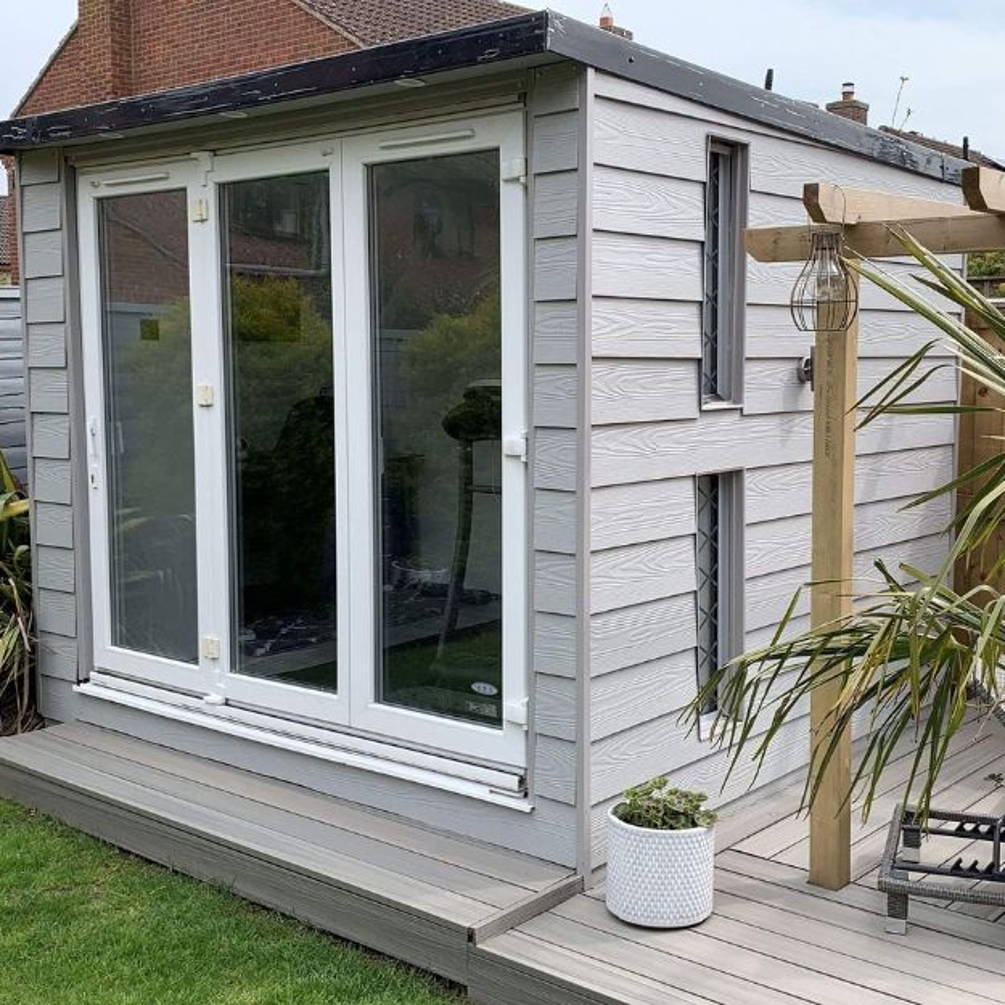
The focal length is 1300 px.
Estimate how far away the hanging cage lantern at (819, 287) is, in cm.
319.5
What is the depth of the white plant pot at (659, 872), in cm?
305.7
